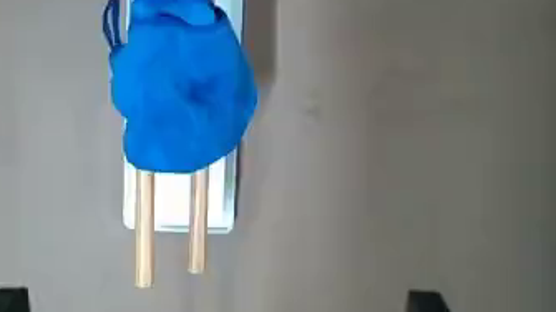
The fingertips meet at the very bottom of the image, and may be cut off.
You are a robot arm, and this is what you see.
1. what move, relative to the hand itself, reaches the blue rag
Travel 0.050 meters to the left, 0.016 meters up and 0.302 meters forward.
